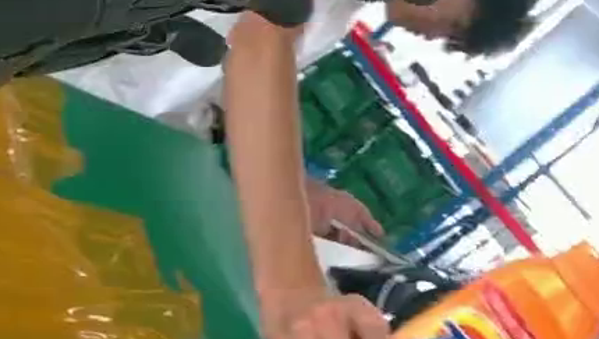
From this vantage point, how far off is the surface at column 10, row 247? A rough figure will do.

34 cm

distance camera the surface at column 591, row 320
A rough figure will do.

38 cm

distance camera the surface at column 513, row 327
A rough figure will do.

39 cm

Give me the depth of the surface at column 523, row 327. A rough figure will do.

38 cm

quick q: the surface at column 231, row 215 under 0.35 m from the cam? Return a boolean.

false

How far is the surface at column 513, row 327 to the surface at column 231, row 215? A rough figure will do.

30 cm

